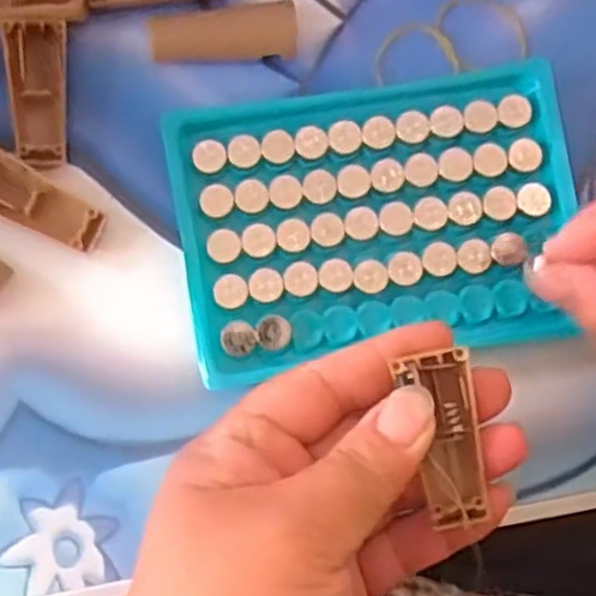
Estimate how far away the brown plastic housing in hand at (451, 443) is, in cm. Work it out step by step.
Endpoints: (427, 351), (462, 527)
Real span ≈ 5.0 cm
Span in the image = √((462 - 427)² + (527 - 351)²) = 179 px
Focal length ≈ 810 px
Depth = focal length · real span / span in the image = 810 · 5.0 / 179 = 22.6 cm
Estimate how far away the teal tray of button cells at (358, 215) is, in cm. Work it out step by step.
Endpoints: (183, 254), (575, 191)
Real span ≈ 13.2 cm
Span in the image = √((575 - 183)² + (254 - 191)²) = 397 px
Depth = focal length · real span / span in the image = 810 · 13.2 / 397 = 26.9 cm
